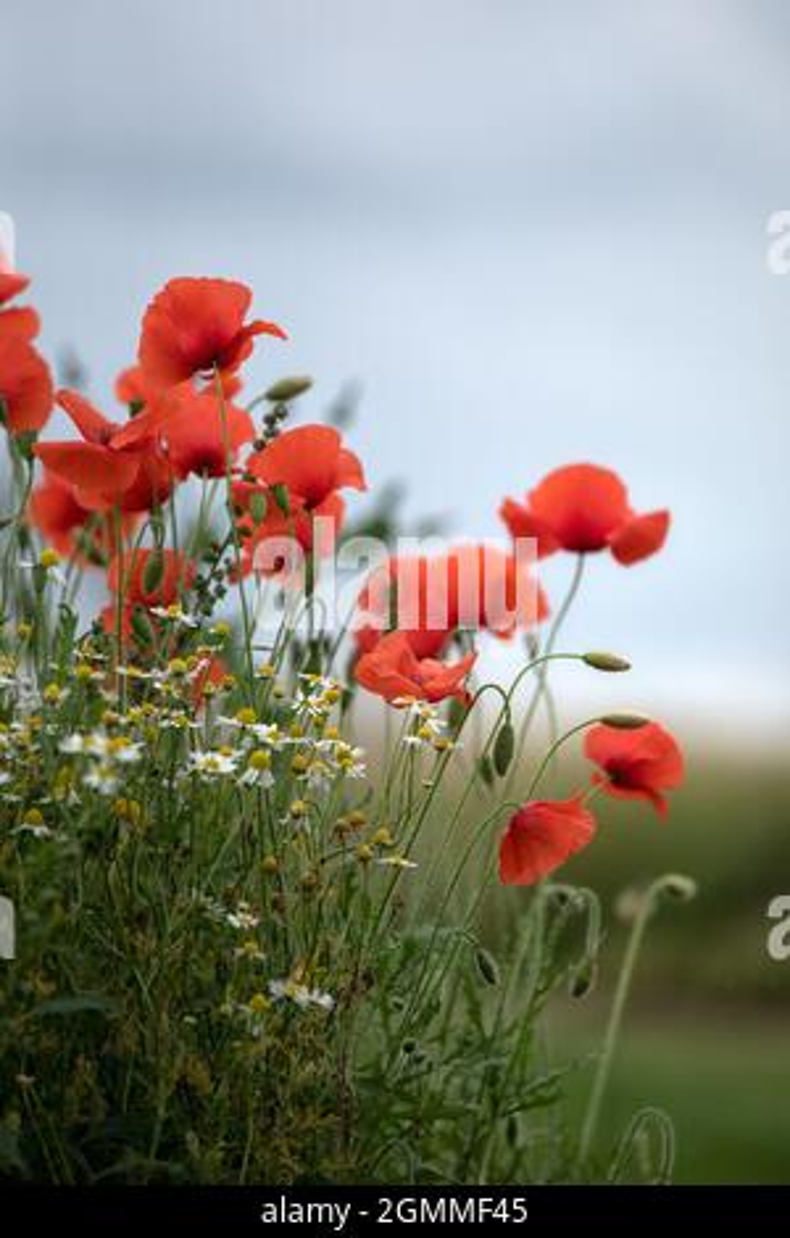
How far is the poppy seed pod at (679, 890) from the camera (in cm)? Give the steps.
Opposite edges: (660, 887), (698, 887)
True size ≈ 5.2 cm
Apparent size = 698 - 660 = 38 px
Focal length ≈ 1770 px
Depth = focal length * true size / apparent size = 1770 * 5.2 / 38 = 242.2 cm
